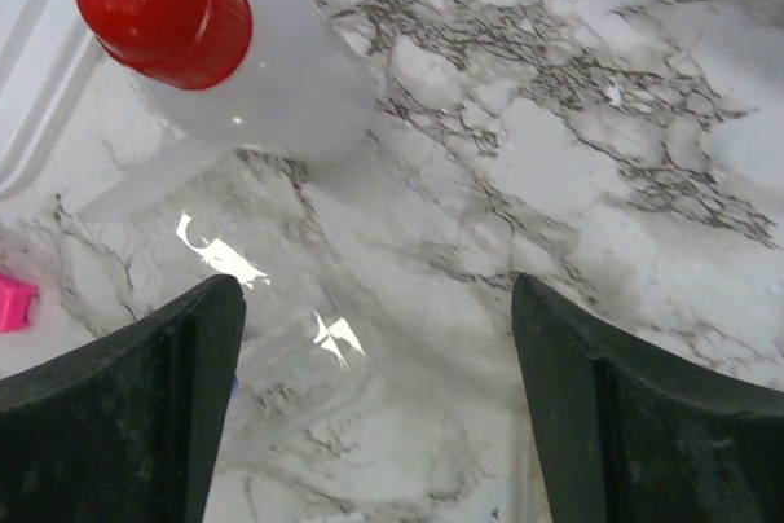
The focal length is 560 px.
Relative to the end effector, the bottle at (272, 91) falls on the left.
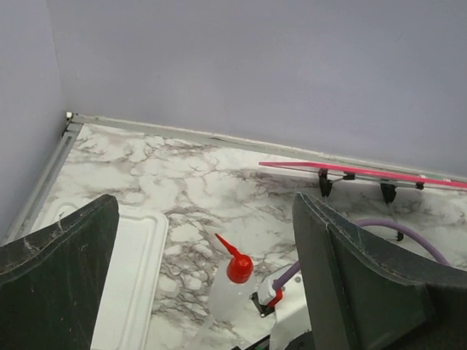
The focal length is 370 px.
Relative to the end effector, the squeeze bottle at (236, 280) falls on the right.
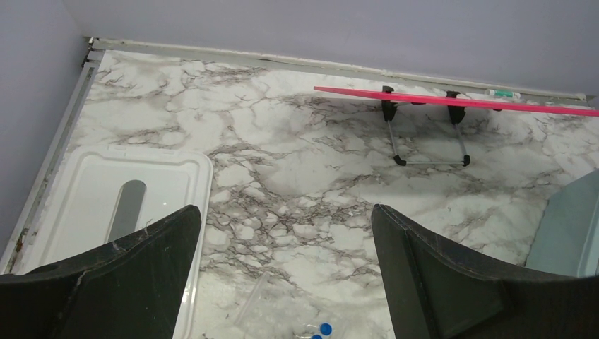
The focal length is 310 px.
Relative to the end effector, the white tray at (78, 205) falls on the left.
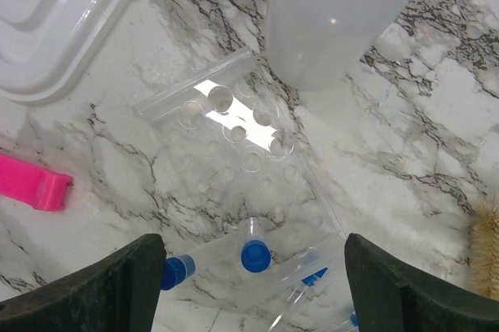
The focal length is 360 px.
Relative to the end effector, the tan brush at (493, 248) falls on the right.
